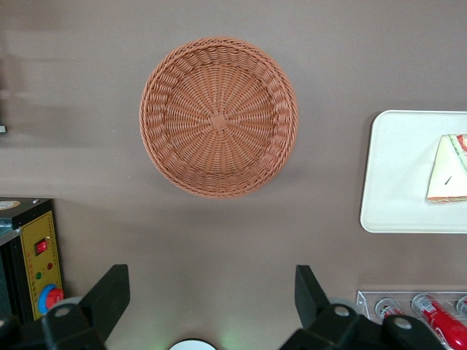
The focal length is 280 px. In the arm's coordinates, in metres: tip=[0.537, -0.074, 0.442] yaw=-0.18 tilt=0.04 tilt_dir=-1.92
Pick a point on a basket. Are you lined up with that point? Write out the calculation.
Basket: pixel (220, 117)
Spot straight below the gripper: (229, 161)
Offset right in the image ≈ -0.019 m
Offset up in the image ≈ 0.088 m
Image right, in the arm's axes = (cos(yaw), sin(yaw)) = (cos(-0.18), sin(-0.18)) = (0.984, -0.179)
Image up, in the arm's axes = (-sin(yaw), cos(yaw)) = (0.179, 0.984)
Move = offset right × image right + offset up × image up = -0.019 × (0.984, -0.179) + 0.088 × (0.179, 0.984) = (-0.003, 0.090) m
Goal = tip + move = (0.537, -0.074) + (-0.003, 0.090) = (0.534, 0.016) m
Length of the move = √((-0.003)² + 0.090²) = 0.090 m
Lined up (within 0.02 m)? 0.090 ≥ 0.02, so no
